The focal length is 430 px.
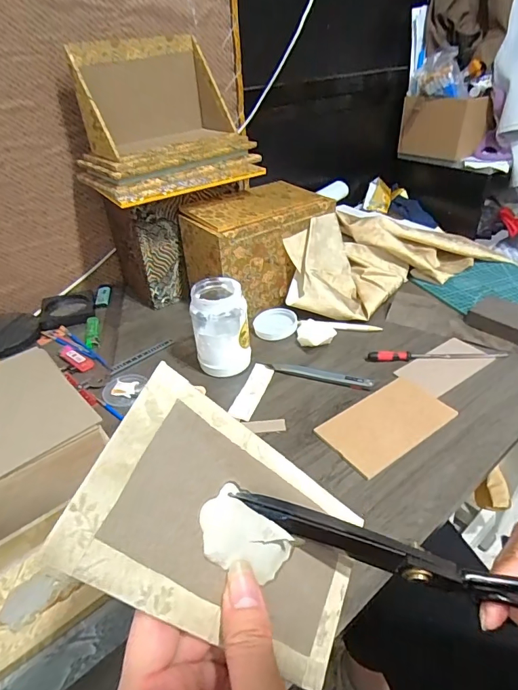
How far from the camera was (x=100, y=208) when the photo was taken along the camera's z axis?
78.6 centimetres

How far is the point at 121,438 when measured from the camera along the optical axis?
17.8cm

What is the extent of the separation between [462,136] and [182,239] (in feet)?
3.313

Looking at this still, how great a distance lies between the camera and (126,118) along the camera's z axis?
69.6cm

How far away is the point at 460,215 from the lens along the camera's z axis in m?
1.386

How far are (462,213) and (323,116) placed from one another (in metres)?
0.580

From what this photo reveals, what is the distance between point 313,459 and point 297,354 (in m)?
0.207

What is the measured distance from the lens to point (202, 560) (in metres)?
0.189

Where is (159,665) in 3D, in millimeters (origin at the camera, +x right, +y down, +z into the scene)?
(-38, 122, 162)

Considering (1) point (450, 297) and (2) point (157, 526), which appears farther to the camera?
(1) point (450, 297)

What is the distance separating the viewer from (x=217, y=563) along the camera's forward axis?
0.635 feet

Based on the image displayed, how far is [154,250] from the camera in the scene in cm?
72.2

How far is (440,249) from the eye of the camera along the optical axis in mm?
845

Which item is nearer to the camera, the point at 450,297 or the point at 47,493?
the point at 47,493

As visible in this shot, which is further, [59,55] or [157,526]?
[59,55]

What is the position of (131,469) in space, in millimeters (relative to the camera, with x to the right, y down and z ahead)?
(-53, 51, 177)

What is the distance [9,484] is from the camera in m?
0.395

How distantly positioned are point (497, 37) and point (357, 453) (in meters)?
1.221

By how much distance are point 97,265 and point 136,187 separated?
24.7 centimetres

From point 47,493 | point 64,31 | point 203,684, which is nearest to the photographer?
point 203,684

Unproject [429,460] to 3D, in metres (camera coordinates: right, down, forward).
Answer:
(0.190, 0.129, 0.477)

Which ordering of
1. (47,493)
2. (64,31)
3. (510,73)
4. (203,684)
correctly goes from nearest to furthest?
(203,684) < (47,493) < (64,31) < (510,73)

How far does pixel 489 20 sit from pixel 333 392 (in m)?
1.144
